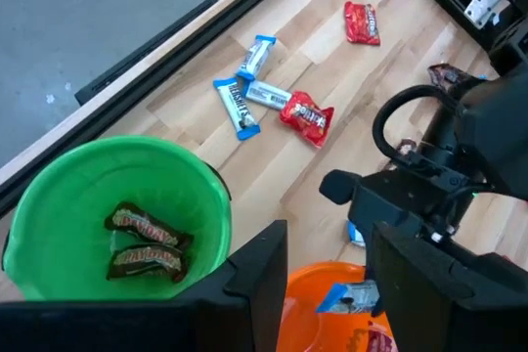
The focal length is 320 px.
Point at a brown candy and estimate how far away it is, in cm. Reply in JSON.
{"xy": [130, 220], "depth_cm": 35.9}
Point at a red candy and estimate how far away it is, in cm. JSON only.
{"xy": [302, 115], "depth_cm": 47.5}
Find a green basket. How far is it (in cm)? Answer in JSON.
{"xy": [137, 169], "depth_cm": 32.5}
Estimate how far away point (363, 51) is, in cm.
56.0
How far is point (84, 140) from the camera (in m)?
0.379
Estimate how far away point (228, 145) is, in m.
0.446
